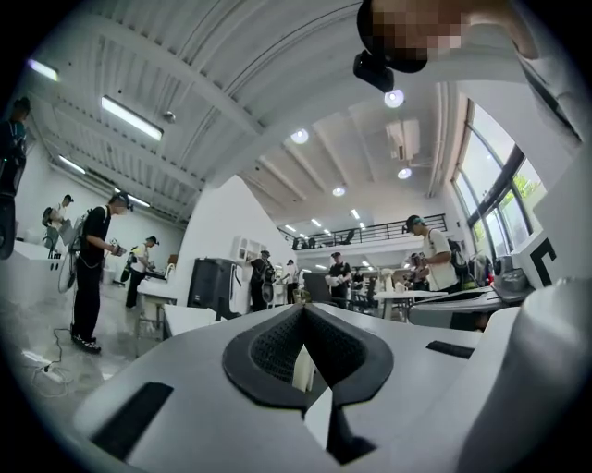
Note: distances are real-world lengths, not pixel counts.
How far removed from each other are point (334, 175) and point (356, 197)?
56.94 inches

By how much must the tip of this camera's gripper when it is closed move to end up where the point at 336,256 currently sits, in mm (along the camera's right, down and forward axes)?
(815, 400, 2917)

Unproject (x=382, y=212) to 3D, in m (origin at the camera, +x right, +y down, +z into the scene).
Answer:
(3.557, -1.030, 5.416)

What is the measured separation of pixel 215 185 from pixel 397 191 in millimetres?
6560

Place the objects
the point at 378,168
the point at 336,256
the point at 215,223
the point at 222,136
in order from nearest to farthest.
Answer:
the point at 222,136
the point at 215,223
the point at 336,256
the point at 378,168

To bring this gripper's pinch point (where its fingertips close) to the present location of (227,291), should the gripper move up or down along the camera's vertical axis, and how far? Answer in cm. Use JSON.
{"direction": "down", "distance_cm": 73.7}

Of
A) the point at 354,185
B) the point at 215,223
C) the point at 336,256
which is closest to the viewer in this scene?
the point at 215,223

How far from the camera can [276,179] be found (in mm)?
6341

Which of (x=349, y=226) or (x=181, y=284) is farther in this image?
(x=349, y=226)

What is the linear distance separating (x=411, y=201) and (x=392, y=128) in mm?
3174

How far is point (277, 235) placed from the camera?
4565 millimetres

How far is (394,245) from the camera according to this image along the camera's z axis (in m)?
4.778

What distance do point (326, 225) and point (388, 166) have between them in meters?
4.255

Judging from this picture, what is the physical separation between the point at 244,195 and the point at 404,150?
512.4 cm

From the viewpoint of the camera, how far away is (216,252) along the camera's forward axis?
2.542 m

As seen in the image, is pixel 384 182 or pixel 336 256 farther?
pixel 384 182

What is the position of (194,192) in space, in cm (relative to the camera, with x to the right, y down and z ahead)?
(-245.7, -102.6, 276.5)

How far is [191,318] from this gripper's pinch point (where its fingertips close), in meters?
1.047

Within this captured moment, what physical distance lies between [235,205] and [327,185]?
504.3cm

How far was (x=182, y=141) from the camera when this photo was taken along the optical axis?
1529mm

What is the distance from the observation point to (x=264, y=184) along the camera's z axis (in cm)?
667.6

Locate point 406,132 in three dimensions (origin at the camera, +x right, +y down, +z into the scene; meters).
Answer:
(3.079, -2.981, 2.857)

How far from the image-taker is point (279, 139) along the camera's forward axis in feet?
4.611

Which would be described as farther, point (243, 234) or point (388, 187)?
point (388, 187)

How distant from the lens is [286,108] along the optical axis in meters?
1.229

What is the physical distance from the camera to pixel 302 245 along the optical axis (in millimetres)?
7259

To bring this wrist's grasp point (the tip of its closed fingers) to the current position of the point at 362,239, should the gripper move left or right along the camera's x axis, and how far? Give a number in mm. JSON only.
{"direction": "right", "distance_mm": 2750}
